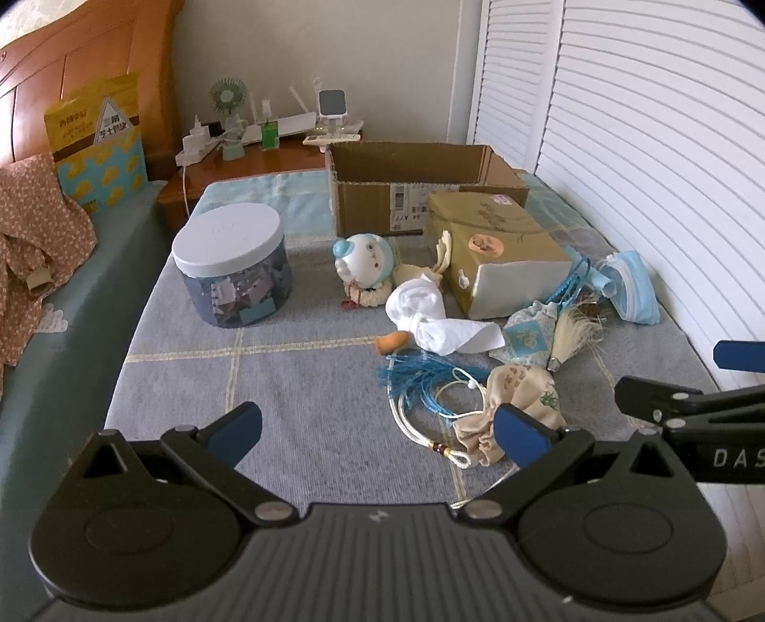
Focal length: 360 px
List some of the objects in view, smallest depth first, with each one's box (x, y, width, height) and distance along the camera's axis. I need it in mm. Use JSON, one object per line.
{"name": "beige drawstring pouch", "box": [453, 365, 113, 101], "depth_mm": 214}
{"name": "clear jar with white lid", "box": [172, 203, 120, 125], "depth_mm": 246}
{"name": "blue tassel", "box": [377, 351, 112, 67], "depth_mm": 251}
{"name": "white cloth", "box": [385, 277, 119, 78], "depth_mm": 258}
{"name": "open brown cardboard box", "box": [424, 192, 147, 128], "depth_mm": 260}
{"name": "cream tassel", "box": [547, 305, 55, 67], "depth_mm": 265}
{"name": "snowman figurine", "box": [332, 233, 62, 75], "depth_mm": 278}
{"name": "blue face mask", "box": [600, 251, 60, 74], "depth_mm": 285}
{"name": "open brown cardboard box", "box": [326, 141, 202, 96], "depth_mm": 344}
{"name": "green mini fan", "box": [210, 78, 37, 82], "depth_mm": 657}

